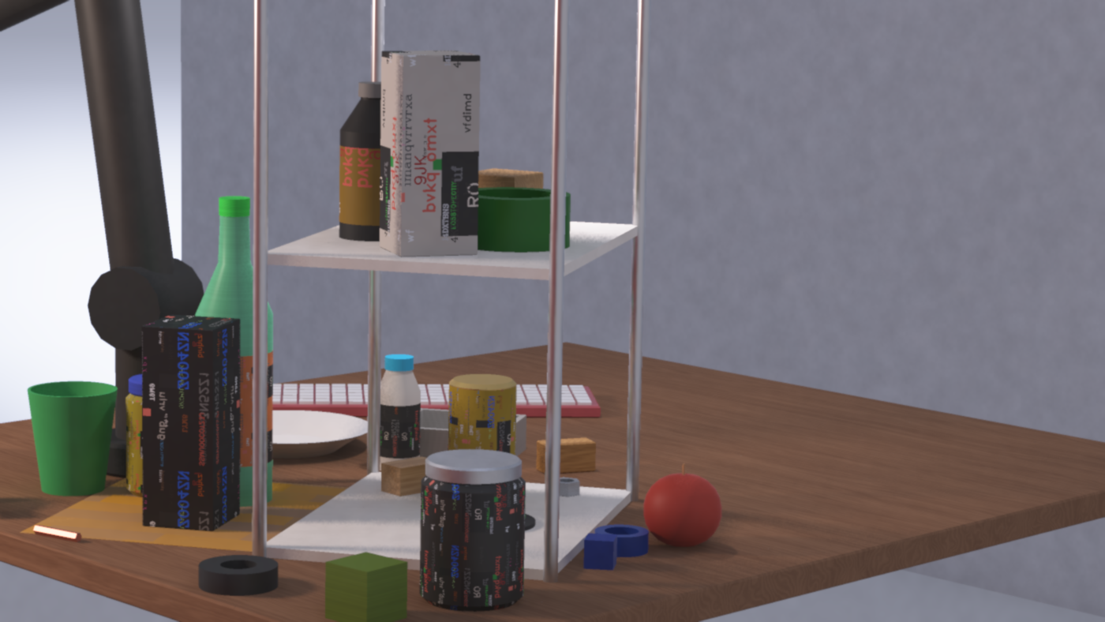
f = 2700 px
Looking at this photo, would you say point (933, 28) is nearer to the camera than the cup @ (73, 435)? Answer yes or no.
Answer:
no
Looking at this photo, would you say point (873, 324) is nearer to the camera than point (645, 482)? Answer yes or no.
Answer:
no
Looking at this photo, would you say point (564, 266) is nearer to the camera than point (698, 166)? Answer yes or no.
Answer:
yes
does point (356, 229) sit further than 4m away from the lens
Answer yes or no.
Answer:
no
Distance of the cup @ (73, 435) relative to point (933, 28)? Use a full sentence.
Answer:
Between point (933, 28) and the cup @ (73, 435), the distance is 3.73m.
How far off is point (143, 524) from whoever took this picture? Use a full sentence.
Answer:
From the viewpoint of this photo, point (143, 524) is 2.57m away.
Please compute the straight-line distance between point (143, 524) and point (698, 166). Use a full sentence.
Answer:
A string stretched from point (143, 524) to point (698, 166) would measure 4.15m.
